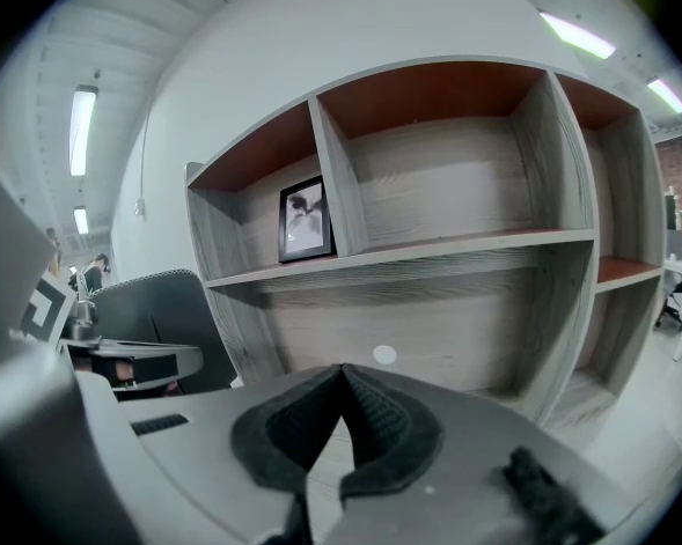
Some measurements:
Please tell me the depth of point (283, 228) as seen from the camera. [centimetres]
32.4 cm
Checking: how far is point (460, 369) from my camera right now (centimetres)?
29.0 cm
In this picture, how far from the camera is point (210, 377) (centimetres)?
41.2 cm
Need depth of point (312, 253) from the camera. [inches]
11.5 in
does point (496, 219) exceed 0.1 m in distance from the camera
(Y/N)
Y
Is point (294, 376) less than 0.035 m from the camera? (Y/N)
N
